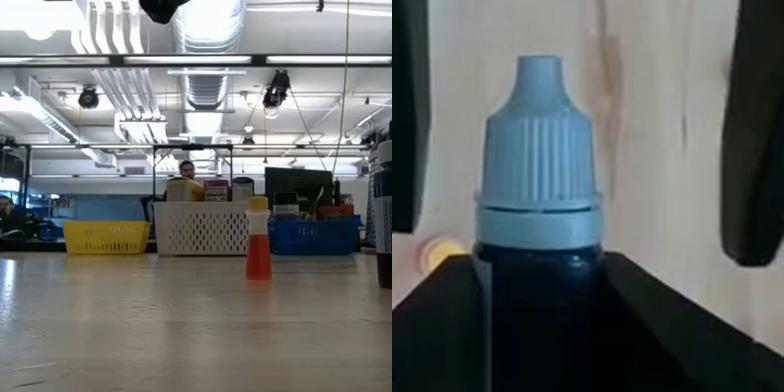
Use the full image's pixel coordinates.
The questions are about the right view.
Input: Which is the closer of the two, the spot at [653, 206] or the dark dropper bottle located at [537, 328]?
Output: The dark dropper bottle located at [537, 328], it seems.
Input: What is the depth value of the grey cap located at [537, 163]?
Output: 9.3 centimeters or so.
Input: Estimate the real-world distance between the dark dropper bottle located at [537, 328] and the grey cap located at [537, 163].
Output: approx 2.1 centimeters
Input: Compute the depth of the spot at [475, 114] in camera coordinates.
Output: I'd estimate 36.9 centimeters.
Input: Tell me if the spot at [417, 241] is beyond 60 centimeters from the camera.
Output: nope
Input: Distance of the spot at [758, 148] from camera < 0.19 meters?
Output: yep
